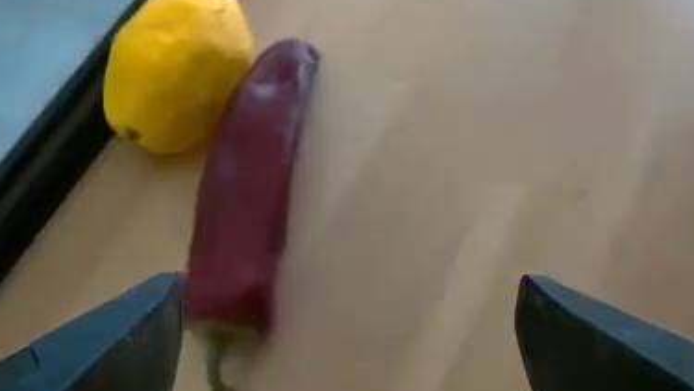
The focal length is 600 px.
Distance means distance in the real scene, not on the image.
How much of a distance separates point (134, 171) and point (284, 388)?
0.104 metres

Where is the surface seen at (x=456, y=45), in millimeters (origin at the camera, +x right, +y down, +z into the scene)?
(44, -62, 250)

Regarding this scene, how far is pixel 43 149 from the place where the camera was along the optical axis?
0.221 metres

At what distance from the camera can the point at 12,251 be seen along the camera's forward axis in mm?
215

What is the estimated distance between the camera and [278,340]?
7.91 inches

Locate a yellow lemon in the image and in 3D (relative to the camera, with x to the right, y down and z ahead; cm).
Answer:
(182,65), at (-5.8, -4.5, 20.5)

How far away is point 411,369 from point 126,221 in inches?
4.64

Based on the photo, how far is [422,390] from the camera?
0.629 ft

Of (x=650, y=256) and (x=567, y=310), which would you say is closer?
(x=567, y=310)

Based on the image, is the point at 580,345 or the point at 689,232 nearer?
the point at 580,345

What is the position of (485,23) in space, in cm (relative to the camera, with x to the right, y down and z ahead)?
(5.7, -7.2, 25.5)

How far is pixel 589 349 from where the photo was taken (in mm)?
86

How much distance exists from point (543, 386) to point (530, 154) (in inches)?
5.49

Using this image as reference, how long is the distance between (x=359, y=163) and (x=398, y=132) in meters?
0.020

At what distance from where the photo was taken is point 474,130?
232 millimetres

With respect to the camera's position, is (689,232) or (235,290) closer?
(235,290)

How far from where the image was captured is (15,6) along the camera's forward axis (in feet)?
4.829

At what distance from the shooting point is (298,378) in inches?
7.68

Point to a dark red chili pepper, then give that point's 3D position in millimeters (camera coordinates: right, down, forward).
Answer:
(243, 208), at (-33, 4, 188)
